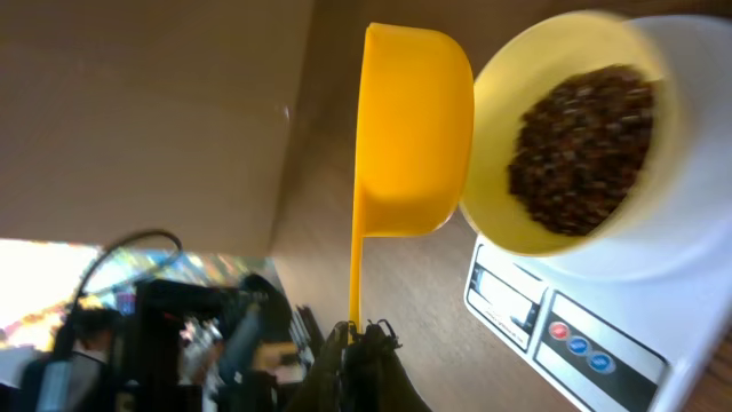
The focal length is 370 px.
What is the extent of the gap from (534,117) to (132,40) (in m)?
0.852

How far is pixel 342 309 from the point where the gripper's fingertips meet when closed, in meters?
0.501

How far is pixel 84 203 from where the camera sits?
2.813 feet

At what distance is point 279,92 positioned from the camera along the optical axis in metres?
0.911

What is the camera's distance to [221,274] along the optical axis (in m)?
2.808

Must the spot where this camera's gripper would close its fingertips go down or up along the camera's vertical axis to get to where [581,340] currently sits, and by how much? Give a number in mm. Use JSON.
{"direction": "down", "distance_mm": 46}

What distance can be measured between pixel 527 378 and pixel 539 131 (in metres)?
0.180

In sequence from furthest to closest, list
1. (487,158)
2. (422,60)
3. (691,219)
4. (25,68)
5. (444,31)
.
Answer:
(25,68), (444,31), (487,158), (691,219), (422,60)

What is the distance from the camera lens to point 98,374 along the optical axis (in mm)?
222

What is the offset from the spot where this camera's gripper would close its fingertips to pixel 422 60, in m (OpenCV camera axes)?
(0.017, -0.076, 0.010)

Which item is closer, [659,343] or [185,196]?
[659,343]

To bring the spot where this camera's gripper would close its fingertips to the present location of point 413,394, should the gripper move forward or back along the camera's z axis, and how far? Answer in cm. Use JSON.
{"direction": "back", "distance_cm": 3.4}

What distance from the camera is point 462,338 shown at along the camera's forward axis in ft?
1.111

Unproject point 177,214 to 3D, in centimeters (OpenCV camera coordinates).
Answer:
(-46.8, 2.3, 93.6)

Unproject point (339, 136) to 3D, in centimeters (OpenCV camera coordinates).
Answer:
(-4.1, -12.0, 65.2)

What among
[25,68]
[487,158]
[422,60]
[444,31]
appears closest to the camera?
[422,60]

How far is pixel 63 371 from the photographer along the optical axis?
18.8 cm

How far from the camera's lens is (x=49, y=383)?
0.183 m

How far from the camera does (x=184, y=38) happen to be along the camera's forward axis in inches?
31.61

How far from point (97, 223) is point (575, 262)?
1012 mm

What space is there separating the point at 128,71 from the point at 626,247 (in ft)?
3.055

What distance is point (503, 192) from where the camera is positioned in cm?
24.2

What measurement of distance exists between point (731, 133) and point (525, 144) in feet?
0.318

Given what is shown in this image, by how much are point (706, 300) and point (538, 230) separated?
0.077m

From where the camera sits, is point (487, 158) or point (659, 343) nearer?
point (659, 343)

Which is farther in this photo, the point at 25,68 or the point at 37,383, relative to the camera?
the point at 25,68

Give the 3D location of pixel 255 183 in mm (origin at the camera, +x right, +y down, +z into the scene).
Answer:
(-280, -57, 972)
